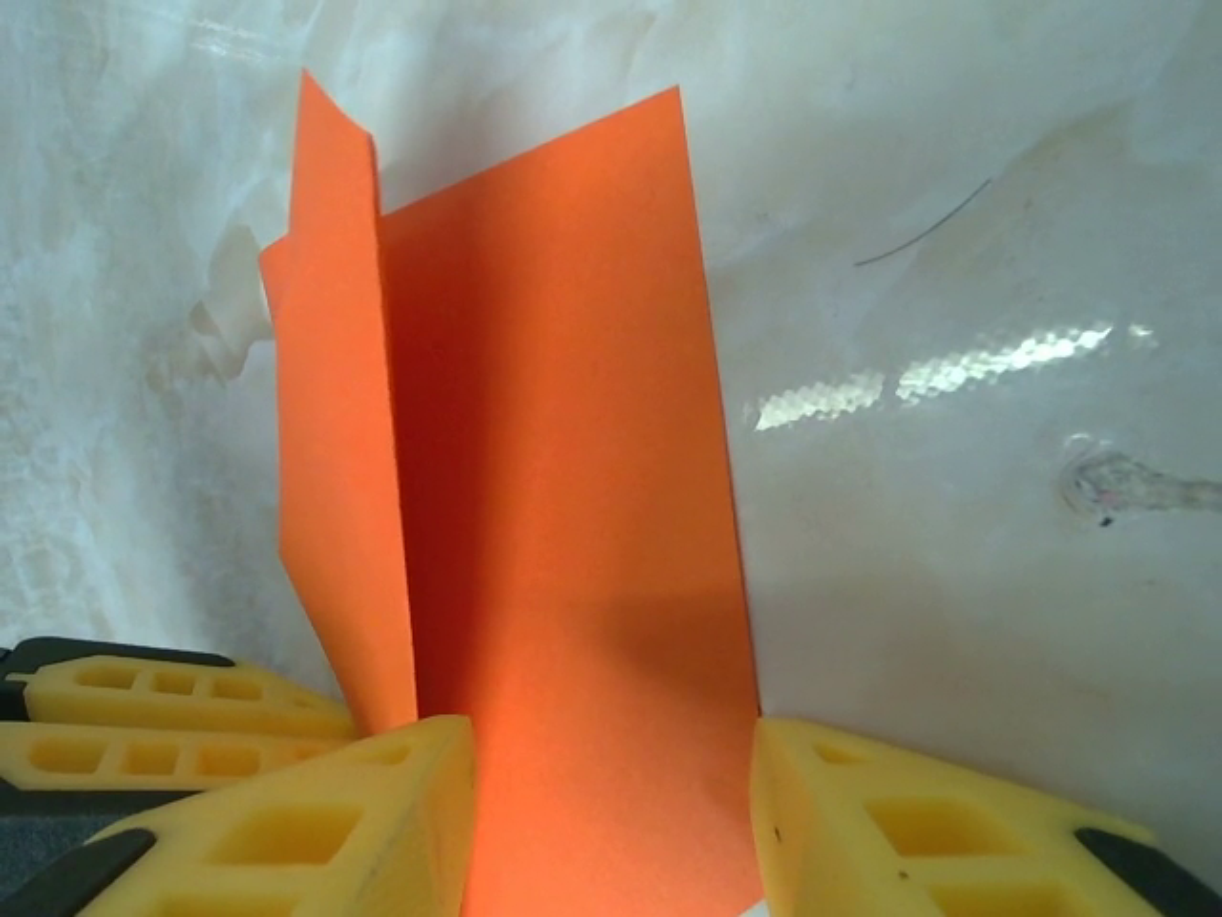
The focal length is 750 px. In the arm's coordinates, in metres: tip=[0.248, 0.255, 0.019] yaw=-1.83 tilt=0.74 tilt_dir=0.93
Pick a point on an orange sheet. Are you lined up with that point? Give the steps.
Orange sheet: pixel (575, 581)
Going straight down, the gripper lands at: (665, 717)
Offset right in the image ≈ -0.016 m
Offset up in the image ≈ 0.016 m
Image right, in the arm's axes = (cos(yaw), sin(yaw)) = (cos(-1.83), sin(-1.83)) = (-0.256, -0.967)
Image up, in the arm's axes = (-sin(yaw), cos(yaw)) = (0.967, -0.256)
Move = offset right × image right + offset up × image up = -0.016 × (-0.256, -0.967) + 0.016 × (0.967, -0.256) = (0.020, 0.011) m
Target = tip + move = (0.248, 0.255) + (0.020, 0.011) = (0.268, 0.266) m
Length of the move = √(0.020² + 0.011²) = 0.023 m
Lined up (within 0.02 m)? 0.023 ≥ 0.02, so no
